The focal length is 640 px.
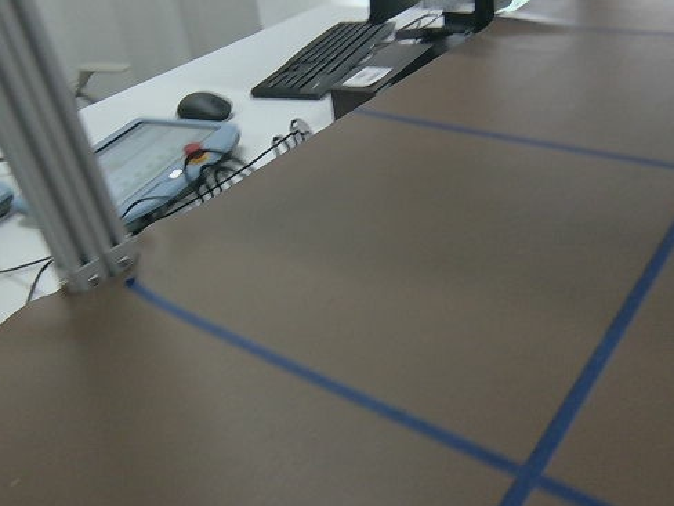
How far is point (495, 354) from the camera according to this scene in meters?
0.399

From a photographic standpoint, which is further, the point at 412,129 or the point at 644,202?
the point at 412,129

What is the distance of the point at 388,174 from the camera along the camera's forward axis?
1.933 ft

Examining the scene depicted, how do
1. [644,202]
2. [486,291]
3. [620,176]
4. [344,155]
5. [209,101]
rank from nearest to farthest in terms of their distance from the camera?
1. [486,291]
2. [644,202]
3. [620,176]
4. [344,155]
5. [209,101]

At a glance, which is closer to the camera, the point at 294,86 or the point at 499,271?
the point at 499,271

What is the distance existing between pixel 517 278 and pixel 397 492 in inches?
7.38

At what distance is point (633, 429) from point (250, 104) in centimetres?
80.3

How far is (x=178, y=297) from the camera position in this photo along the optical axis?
0.486 m

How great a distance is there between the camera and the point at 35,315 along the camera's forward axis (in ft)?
1.615

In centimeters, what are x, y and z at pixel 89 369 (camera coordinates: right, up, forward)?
(-17.1, -8.0, 43.3)

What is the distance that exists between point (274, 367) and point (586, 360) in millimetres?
192

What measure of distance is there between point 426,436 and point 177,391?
16.0 centimetres

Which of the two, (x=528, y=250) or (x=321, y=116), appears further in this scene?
(x=321, y=116)

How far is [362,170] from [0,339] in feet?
1.112

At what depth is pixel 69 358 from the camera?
17.52 inches

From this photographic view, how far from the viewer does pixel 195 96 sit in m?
0.982

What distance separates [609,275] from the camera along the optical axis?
44.5 cm

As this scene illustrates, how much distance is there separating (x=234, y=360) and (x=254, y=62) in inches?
32.97

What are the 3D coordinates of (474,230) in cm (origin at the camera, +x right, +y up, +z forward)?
(10.7, 1.8, 50.4)

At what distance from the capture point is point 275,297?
1.539ft

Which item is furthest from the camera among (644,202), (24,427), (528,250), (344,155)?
(344,155)

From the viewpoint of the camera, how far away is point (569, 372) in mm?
381

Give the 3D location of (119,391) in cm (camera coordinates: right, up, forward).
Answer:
(-14.2, -9.1, 41.2)
